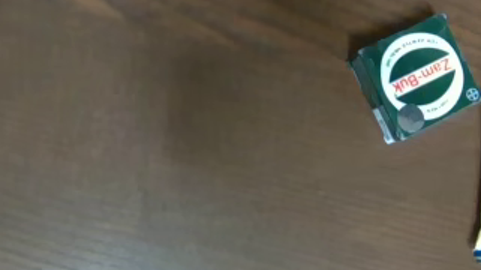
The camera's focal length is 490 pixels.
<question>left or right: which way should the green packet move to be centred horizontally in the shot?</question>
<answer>left</answer>
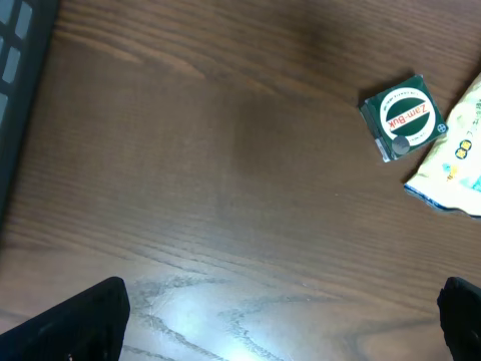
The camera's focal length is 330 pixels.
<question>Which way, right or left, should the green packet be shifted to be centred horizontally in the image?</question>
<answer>left</answer>
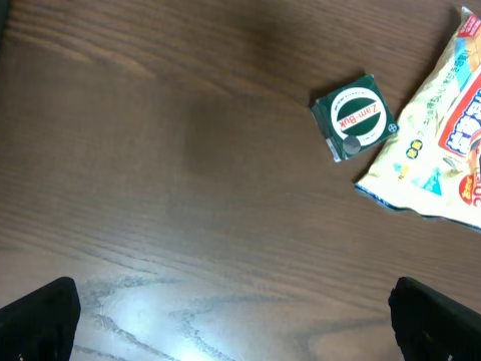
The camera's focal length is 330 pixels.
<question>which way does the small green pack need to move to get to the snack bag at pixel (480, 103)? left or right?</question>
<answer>right</answer>
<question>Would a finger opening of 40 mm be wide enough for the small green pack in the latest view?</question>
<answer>no</answer>
